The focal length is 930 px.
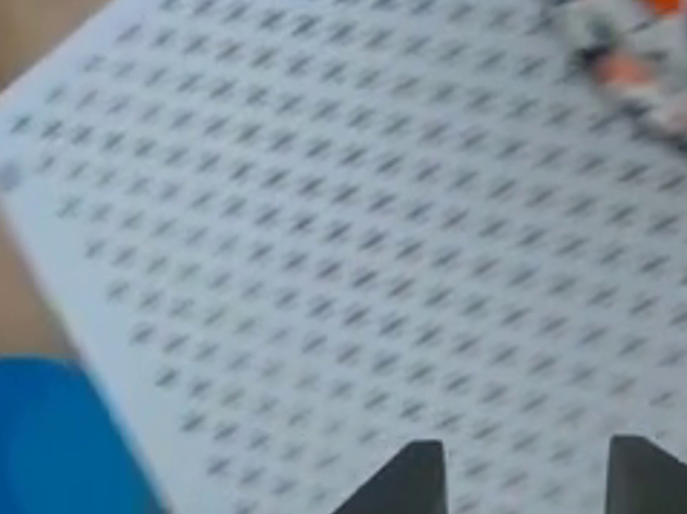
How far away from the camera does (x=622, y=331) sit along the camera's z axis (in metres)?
0.248

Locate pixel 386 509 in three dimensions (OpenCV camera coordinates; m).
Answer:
(0.004, 0.023, 0.084)

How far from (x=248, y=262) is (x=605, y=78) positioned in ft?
0.439

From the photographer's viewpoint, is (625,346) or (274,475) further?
(274,475)

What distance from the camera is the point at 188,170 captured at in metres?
0.296

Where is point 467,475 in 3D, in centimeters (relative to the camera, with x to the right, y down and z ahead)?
(3.6, 6.3, 26.3)

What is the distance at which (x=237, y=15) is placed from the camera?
0.290m

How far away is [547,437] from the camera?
0.836ft

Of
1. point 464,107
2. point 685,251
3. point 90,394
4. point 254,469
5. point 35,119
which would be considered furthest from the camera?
point 90,394

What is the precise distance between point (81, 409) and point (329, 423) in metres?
0.223

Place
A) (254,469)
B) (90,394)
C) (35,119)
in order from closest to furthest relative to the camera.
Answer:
(254,469), (35,119), (90,394)

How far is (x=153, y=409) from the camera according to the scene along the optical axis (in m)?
0.301

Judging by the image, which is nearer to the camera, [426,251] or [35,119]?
[426,251]

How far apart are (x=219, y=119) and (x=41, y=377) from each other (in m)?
0.228

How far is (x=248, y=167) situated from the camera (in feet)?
0.949

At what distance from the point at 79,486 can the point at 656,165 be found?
1.109 feet

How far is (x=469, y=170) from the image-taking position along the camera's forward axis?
0.264 m

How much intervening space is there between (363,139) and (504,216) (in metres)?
0.048

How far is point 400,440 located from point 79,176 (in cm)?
13.4

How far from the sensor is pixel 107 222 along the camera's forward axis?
12.07 inches

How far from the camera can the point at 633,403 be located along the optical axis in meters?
0.246

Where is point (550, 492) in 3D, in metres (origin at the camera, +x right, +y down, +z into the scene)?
(0.058, 0.066, 0.254)

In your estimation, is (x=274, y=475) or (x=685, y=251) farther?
(x=274, y=475)
